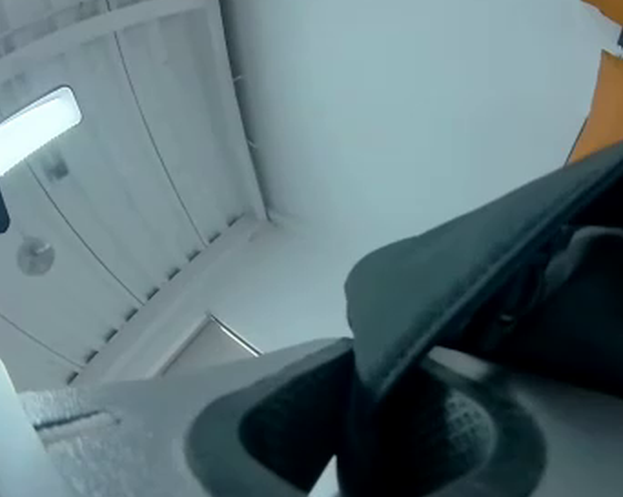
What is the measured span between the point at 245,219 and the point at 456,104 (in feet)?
7.25

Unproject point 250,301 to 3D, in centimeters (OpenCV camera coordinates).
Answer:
(-53.0, 45.9, 244.3)

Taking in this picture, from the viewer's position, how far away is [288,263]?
2.57 metres

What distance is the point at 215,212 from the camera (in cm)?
249.9

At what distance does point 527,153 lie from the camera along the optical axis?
0.96m

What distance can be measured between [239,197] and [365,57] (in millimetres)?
1809

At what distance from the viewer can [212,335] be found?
243.8 centimetres

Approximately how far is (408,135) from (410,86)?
10.82 inches

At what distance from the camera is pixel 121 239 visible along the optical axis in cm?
187.4

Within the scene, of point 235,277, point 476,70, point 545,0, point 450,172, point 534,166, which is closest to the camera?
point 545,0

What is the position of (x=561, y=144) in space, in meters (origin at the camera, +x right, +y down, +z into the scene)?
(1.077, -0.425, 0.824)

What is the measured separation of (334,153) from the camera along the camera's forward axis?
69.93 inches

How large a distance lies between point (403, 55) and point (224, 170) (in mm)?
1772

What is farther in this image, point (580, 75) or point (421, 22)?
point (421, 22)

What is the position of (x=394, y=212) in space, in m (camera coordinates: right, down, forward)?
(0.557, -0.241, 1.787)

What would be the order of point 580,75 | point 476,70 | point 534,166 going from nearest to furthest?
point 580,75
point 476,70
point 534,166

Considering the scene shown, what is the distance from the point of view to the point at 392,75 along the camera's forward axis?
45.33 inches

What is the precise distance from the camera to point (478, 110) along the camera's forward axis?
3.251ft

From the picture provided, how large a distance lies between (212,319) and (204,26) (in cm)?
227.0

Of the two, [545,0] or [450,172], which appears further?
[450,172]

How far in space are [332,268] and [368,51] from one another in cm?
176.6

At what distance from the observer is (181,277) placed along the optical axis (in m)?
2.45
